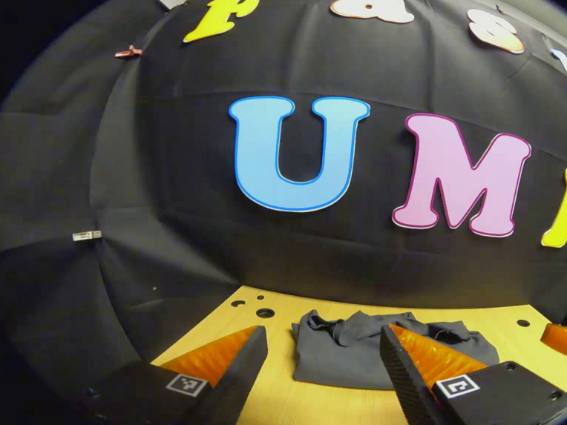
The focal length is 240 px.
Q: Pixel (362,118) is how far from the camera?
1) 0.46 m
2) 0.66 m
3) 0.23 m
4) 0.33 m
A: 1)
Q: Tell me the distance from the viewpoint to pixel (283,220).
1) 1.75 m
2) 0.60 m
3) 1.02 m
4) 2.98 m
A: 2)
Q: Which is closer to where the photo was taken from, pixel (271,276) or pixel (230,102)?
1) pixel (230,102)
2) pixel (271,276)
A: 1)
